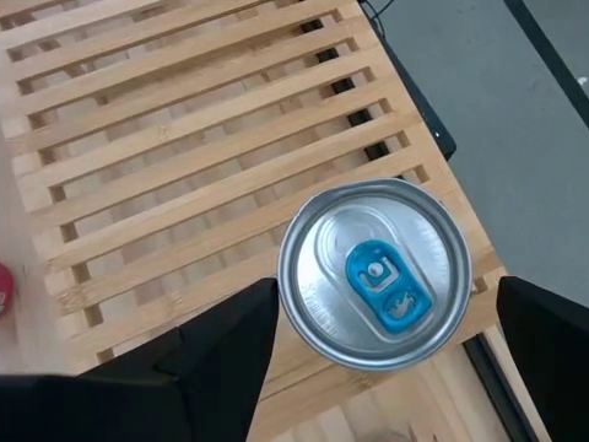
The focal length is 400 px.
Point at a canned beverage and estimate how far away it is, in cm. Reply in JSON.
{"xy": [373, 276], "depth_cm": 10.5}
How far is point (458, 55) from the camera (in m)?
1.519
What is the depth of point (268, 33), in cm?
28.5
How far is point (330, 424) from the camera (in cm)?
37.6
